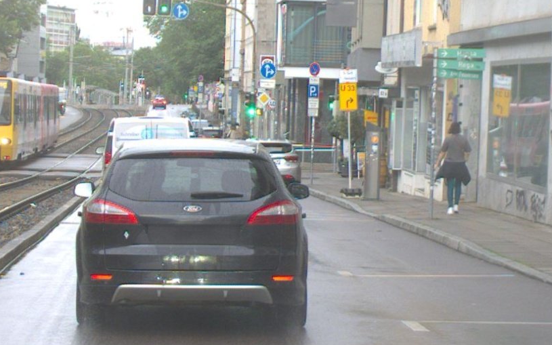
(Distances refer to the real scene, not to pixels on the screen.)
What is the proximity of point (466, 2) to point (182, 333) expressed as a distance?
117 feet

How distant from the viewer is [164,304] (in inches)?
677

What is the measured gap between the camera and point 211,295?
666 inches

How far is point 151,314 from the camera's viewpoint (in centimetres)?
1707

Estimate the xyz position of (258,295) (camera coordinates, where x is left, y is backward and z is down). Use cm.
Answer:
(13, -1691, 89)

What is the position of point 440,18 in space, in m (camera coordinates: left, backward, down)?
(-4.17, -58.88, -3.86)

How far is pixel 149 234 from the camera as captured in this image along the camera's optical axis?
1688 centimetres

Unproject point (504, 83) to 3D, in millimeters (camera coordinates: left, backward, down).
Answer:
(-4360, -44467, -1698)

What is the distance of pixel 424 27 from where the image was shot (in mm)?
60781

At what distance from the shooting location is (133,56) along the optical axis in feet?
55.2

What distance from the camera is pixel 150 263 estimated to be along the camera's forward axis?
1689 centimetres

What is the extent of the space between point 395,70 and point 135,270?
45029 millimetres

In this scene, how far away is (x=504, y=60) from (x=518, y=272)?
18437 millimetres

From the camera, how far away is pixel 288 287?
54.4 ft

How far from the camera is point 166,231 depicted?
16861mm
